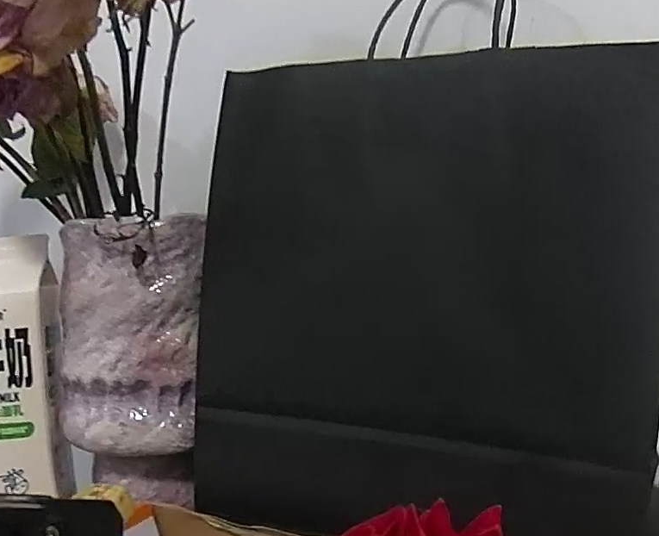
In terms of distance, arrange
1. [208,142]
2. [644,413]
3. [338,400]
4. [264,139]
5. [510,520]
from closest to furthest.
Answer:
[644,413] → [510,520] → [338,400] → [264,139] → [208,142]

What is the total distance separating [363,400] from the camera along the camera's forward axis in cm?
32.1

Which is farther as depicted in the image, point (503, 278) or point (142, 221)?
point (142, 221)

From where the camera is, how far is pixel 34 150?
16.30 inches

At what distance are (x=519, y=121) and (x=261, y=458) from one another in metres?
0.223

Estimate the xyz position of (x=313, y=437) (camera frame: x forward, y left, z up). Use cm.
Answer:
(32.9, 0.9, -8.9)

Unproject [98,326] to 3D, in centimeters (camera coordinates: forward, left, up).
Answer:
(37.4, 14.1, -2.9)

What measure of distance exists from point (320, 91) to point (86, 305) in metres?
0.186

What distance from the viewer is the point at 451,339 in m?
0.301

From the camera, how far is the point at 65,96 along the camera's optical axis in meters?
0.346

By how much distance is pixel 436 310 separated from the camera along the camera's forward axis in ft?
1.004

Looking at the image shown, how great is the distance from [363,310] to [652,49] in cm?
19.1

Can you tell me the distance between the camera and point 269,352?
1.137ft

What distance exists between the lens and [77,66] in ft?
1.216

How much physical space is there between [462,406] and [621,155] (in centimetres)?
14.1

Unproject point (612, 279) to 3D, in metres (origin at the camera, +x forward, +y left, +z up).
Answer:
(0.263, -0.123, -0.001)

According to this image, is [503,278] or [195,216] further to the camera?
[195,216]

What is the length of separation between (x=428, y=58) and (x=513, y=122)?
0.201 ft

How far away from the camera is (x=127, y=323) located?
0.372 meters

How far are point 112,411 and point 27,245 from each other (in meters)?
0.140

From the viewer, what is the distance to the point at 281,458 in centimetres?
33.7

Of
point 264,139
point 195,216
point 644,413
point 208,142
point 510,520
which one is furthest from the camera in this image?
point 208,142

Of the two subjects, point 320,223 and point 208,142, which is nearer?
point 320,223
